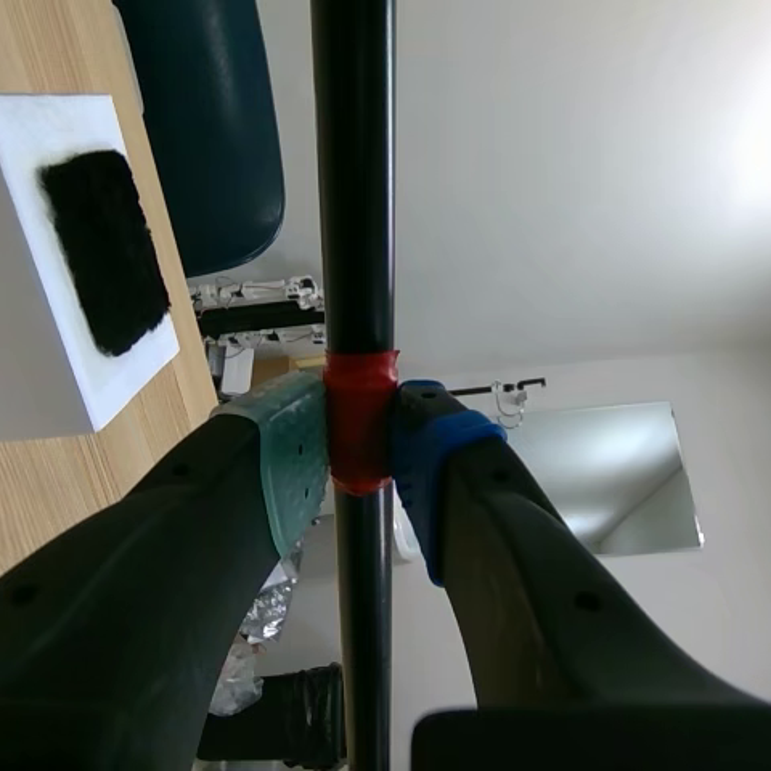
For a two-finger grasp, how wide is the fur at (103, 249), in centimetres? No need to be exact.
4
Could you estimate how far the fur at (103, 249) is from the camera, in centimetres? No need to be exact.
30
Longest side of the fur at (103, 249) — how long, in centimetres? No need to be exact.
9
